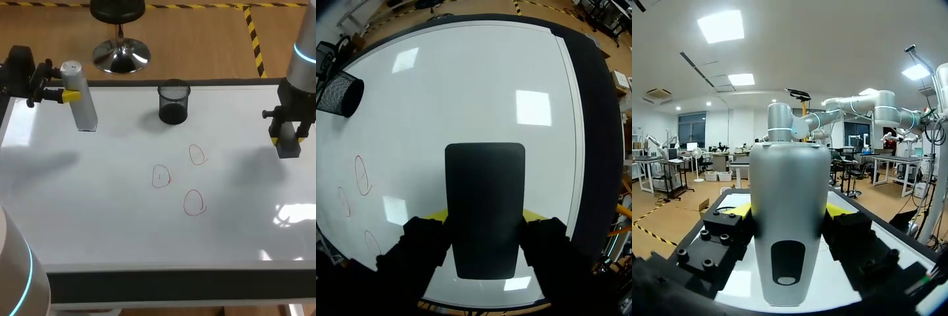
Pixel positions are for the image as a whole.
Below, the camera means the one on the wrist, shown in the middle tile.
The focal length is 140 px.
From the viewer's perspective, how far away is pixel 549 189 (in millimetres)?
155

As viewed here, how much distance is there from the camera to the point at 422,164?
16.9cm

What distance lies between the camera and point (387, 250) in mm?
186

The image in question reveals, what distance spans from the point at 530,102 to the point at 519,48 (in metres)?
0.10

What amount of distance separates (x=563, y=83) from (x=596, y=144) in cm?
10.3

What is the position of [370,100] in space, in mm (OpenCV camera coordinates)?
(-183, -98, 176)

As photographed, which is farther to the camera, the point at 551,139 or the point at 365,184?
the point at 365,184

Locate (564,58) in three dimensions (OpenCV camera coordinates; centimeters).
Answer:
(14.2, -16.1, 14.4)

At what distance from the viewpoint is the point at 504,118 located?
0.516 feet

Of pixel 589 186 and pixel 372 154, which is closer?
pixel 589 186

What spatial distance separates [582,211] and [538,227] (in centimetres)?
15.2

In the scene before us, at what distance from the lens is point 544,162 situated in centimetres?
15.4

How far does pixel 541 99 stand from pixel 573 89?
2.47 inches

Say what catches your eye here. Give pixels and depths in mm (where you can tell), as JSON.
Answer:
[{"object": "cup", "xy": [338, 94]}, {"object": "eraser", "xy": [486, 197], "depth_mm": 85}]

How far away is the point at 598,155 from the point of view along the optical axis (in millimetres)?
147

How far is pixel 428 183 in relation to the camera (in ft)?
0.56

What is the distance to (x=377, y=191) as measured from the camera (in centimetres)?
18.0
